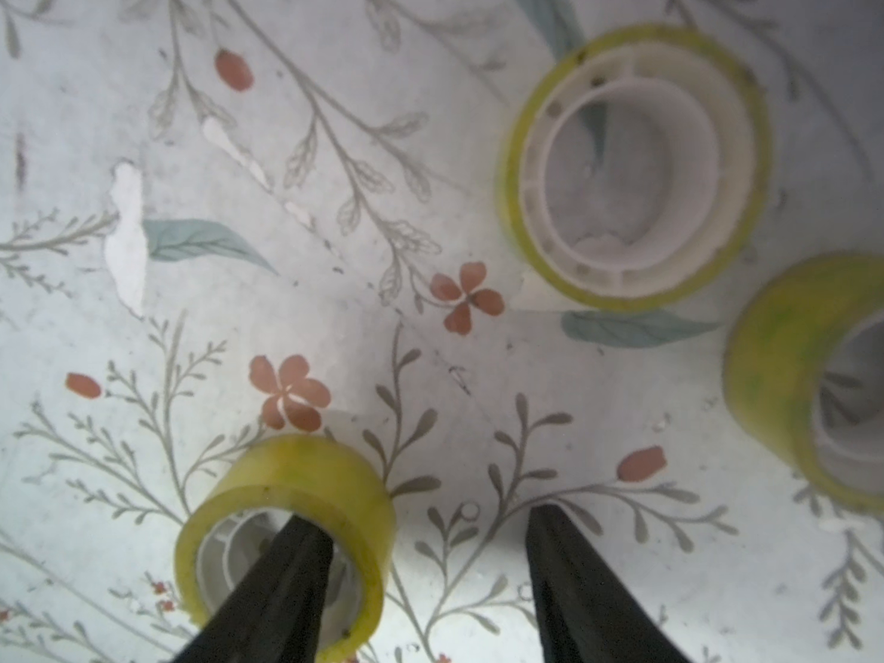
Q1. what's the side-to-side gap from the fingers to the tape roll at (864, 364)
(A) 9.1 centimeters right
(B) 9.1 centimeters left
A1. A

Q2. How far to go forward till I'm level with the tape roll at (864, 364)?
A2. 0.8 centimeters

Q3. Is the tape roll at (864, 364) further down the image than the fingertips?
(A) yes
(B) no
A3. B

